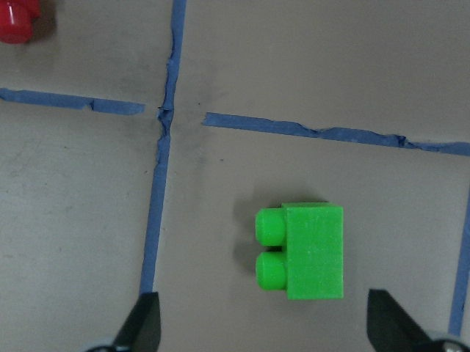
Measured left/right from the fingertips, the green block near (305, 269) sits 3 cm to the right.
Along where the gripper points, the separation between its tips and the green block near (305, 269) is 7 cm.
